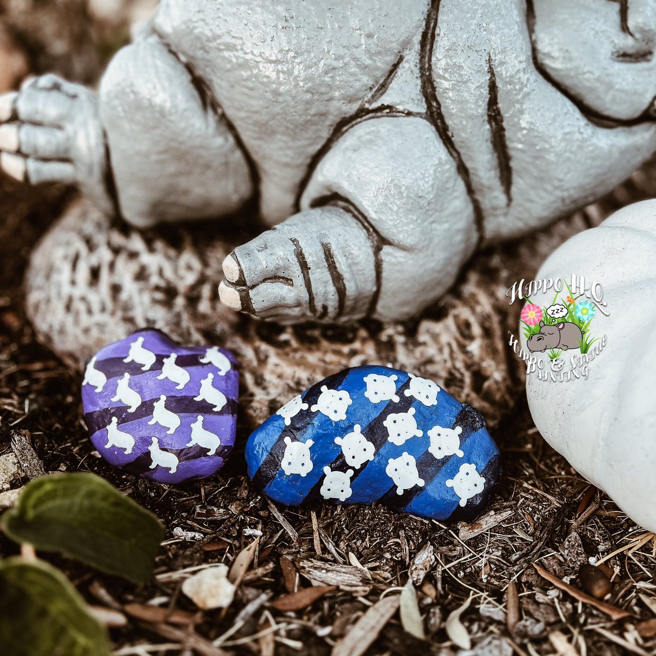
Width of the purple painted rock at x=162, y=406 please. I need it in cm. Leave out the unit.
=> 6
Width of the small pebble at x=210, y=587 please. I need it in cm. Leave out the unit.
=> 2
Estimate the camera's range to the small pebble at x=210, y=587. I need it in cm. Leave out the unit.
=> 33
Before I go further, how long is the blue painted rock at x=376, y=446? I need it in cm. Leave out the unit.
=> 9
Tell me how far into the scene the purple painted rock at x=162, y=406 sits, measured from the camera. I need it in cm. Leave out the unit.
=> 36
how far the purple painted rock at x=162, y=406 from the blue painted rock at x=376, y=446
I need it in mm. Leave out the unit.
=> 82
